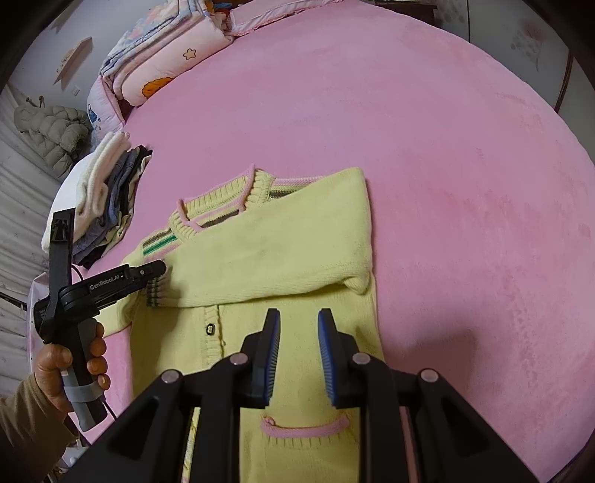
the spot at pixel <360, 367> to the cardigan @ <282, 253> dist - 13 cm.
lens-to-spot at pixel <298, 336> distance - 18 cm.
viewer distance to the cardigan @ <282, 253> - 19 cm.
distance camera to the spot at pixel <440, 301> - 15 cm.
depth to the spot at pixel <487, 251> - 14 cm.
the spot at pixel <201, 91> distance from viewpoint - 47 cm.
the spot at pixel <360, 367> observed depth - 8 cm.
